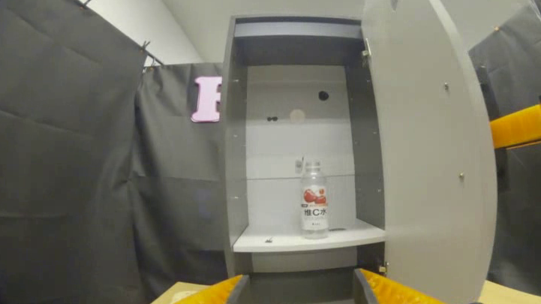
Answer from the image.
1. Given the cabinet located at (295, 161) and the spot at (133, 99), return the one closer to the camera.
the cabinet located at (295, 161)
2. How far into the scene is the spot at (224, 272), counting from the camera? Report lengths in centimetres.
about 114.7 centimetres
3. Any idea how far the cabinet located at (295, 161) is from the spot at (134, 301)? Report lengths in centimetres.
about 121.7 centimetres
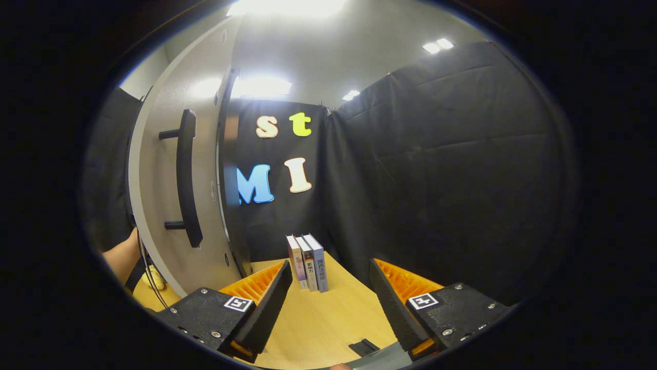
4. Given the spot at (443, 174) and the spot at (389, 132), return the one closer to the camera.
the spot at (443, 174)
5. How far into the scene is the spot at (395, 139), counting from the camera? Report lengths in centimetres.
about 28.3 centimetres
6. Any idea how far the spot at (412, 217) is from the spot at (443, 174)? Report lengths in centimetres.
about 10.6 centimetres
